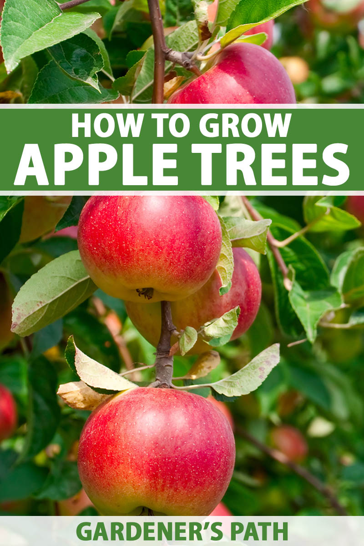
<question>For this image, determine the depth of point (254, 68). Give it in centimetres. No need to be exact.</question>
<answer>That's 53 centimetres.</answer>
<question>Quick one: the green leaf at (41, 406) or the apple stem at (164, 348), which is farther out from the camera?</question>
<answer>Looks like the green leaf.</answer>
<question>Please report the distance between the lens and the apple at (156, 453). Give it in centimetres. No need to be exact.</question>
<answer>Close to 47 centimetres.</answer>
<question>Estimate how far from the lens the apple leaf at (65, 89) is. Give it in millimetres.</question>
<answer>532 millimetres from the camera.</answer>
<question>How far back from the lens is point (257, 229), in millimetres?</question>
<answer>It's about 540 millimetres away.</answer>
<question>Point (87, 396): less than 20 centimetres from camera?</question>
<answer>no</answer>
